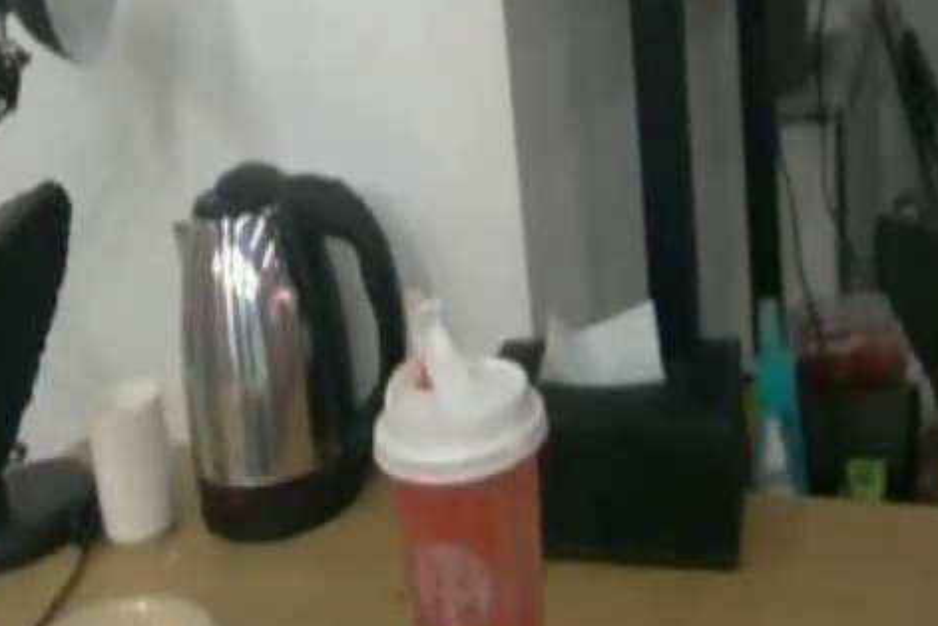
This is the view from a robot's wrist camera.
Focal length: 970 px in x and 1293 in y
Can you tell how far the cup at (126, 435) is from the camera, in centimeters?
84.8 cm

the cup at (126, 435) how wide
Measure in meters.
0.067 m

